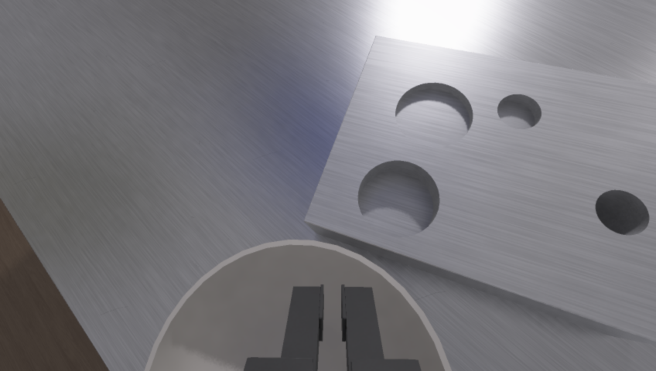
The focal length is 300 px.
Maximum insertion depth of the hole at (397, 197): 2cm
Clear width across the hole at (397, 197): 5cm
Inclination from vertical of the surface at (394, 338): 44 degrees
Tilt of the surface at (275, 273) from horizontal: 56 degrees
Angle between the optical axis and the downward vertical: 20 degrees
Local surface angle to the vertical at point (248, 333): 54 degrees
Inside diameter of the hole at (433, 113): 5cm
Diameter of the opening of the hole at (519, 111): 3cm
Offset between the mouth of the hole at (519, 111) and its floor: 1cm
